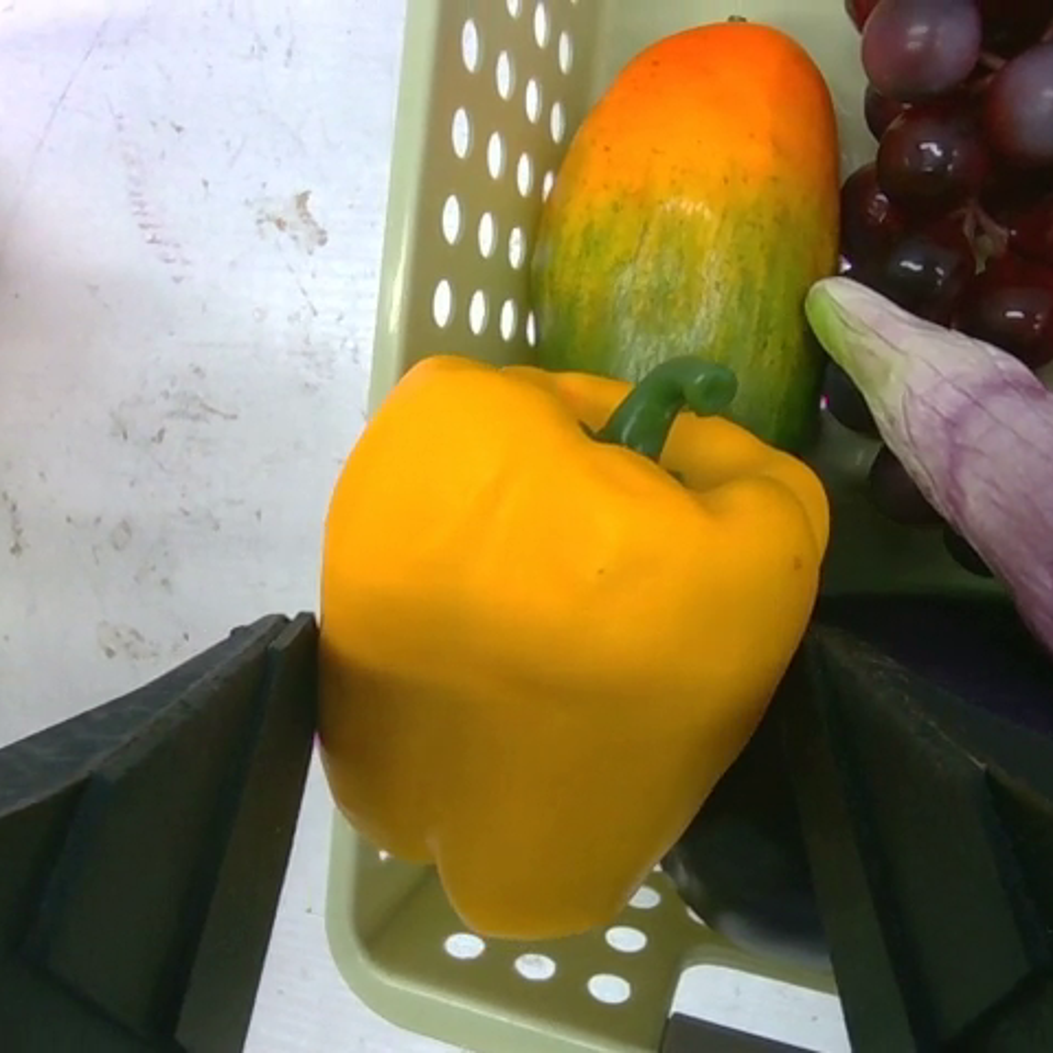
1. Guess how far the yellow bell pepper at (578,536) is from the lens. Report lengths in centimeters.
Somewhere near 11.9 centimeters.
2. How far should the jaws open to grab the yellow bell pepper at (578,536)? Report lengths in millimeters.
Roughly 67 millimeters.
